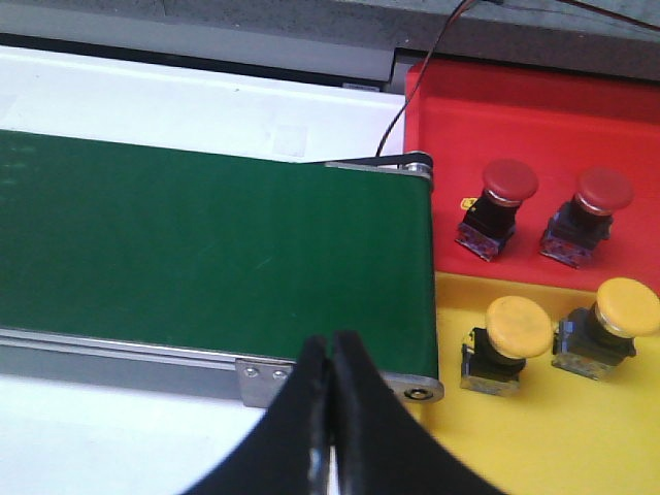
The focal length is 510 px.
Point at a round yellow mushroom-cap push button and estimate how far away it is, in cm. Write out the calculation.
Pixel: (519, 327)
Edge pixels: (486, 327), (551, 327)
Size in pixels = 551 - 486 = 65 px
True size ≈ 3.6 cm
Depth = focal length * true size / size in pixels = 510 * 3.6 / 65 = 28.2 cm
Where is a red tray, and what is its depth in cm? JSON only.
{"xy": [475, 112], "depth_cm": 51.8}
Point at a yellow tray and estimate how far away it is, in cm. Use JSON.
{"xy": [573, 433], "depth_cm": 32.9}
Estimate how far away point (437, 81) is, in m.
0.512
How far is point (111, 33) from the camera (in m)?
0.521
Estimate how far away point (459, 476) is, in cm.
6.3
